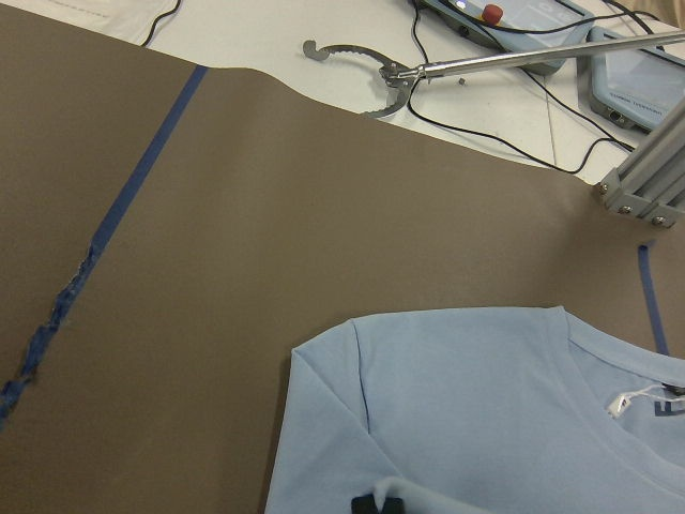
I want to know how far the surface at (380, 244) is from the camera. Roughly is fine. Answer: 359 mm, roughly.
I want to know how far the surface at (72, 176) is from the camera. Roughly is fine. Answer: 330 mm, roughly.
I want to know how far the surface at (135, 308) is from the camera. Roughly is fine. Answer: 289 mm, roughly.
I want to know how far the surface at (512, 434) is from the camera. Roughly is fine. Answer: 299 mm, roughly.
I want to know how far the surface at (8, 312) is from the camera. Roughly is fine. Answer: 271 mm, roughly.
